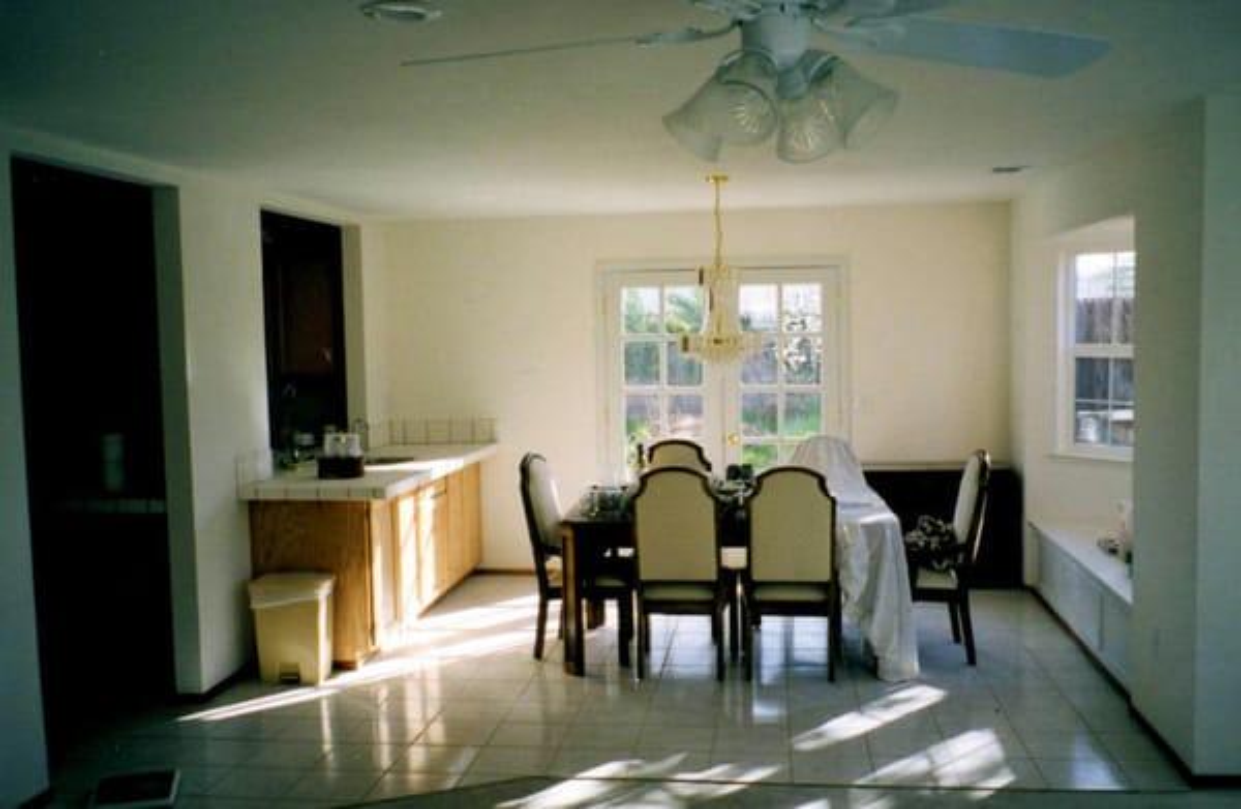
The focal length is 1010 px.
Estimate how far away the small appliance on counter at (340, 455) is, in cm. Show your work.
Endpoints: (340, 431), (340, 478)
Physical size ~ 25.1 cm
Size in the image = 478 - 431 = 47 px
Distance from the camera = focal length * physical size / size in the image = 1010 * 25.1 / 47 = 539.4 cm
